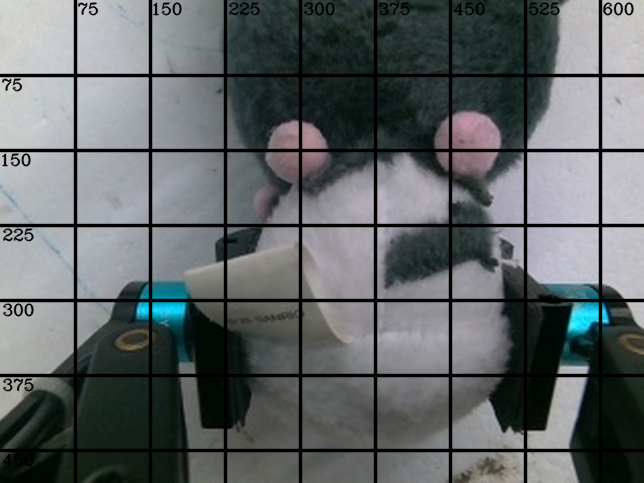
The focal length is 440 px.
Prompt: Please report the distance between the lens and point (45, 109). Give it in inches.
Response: roughly 4.4 in

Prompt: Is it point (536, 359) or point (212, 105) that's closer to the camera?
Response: point (536, 359)

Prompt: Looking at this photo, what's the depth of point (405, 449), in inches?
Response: roughly 4.5 in

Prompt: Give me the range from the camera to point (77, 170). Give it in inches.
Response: roughly 4.4 in

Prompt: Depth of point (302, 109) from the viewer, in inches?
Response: roughly 2.7 in

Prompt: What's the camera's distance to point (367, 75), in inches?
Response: roughly 2.6 in

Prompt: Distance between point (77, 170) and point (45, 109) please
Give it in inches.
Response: roughly 0.7 in

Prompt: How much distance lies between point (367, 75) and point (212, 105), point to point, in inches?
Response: roughly 2.5 in

